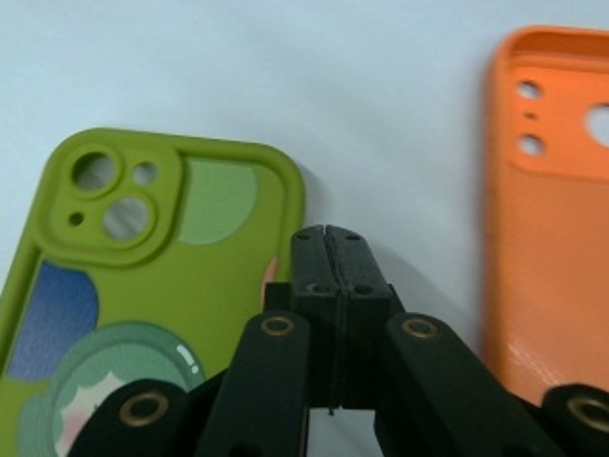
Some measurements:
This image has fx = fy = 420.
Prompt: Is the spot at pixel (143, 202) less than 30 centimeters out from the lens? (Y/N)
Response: Y

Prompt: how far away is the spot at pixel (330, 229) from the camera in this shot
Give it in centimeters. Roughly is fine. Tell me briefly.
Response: From the lens, the spot at pixel (330, 229) is about 10 centimeters away.

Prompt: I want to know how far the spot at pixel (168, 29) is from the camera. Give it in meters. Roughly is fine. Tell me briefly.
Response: The z-distance from the camera to the spot at pixel (168, 29) is 0.15 meters.

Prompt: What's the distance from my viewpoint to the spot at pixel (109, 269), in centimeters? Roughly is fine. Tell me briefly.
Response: The camera sees the spot at pixel (109, 269) at a depth of 12 centimeters.

